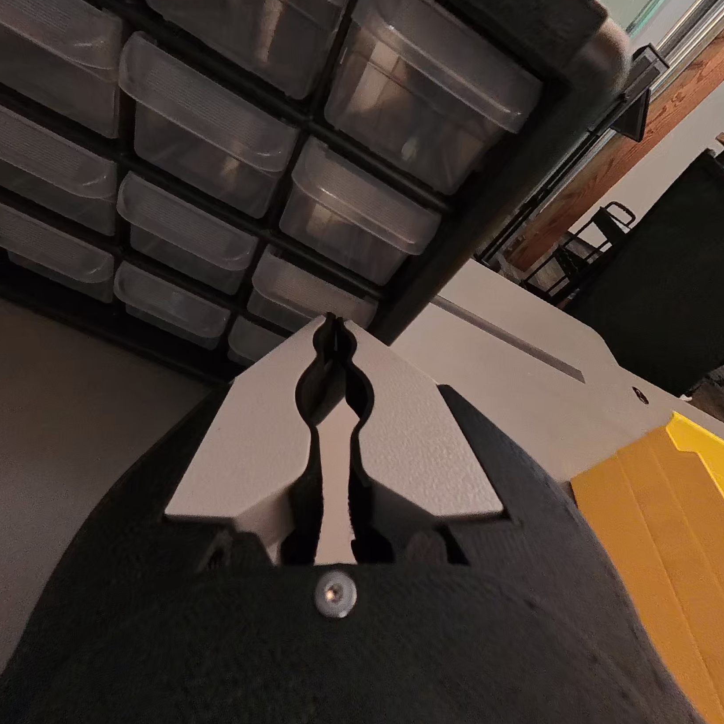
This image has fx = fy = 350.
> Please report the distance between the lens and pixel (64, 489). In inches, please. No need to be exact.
6 in
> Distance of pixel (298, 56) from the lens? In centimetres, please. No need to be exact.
10 cm
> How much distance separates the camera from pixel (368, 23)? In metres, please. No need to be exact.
0.09 m
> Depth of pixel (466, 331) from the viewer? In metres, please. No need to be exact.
0.41 m
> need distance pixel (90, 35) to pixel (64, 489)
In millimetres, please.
169 mm
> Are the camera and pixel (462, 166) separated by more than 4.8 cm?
yes
